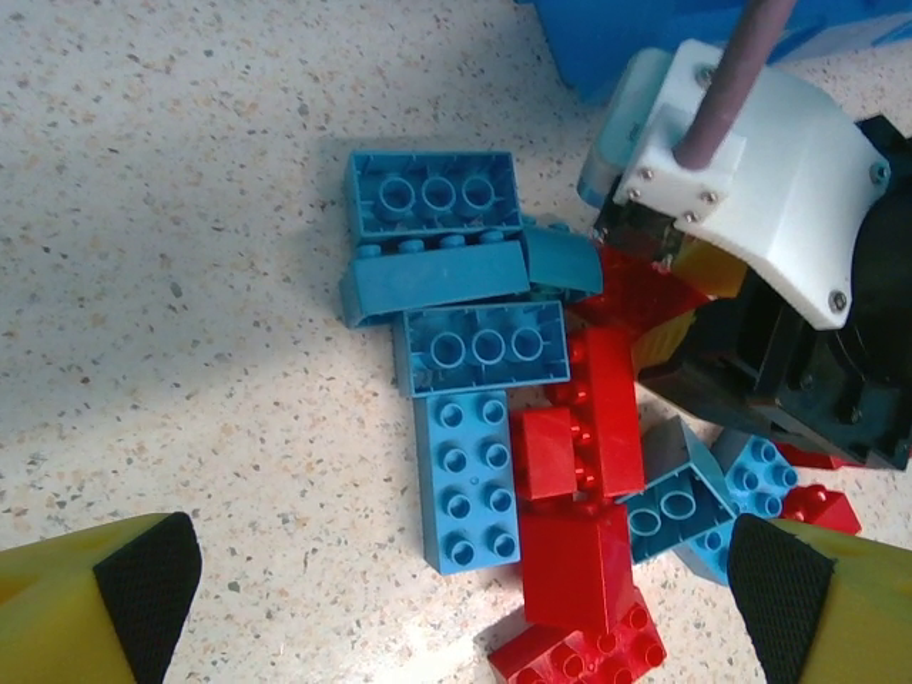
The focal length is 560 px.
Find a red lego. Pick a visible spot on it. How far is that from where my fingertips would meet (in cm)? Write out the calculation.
Where the fingertips would meet: pixel (463, 544), depth ≈ 9.3 cm
Red lego: pixel (600, 395), depth ≈ 21.1 cm
Ahead = object depth - fingertip depth = 21.1 - 9.3 = 11.8 cm
Right of the fingertips ≈ 5.4 cm
Down from the fingertips ≈ -1.4 cm
Straight-line distance = √(ahead² + right² + down²) = √(11.8² + 5.4² + (-1.4)²) = 13.1 cm
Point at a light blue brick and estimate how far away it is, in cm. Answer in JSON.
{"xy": [381, 285], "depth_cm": 18.9}
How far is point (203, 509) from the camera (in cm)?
19.0
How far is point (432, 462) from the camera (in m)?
0.198
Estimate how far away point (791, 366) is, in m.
0.152
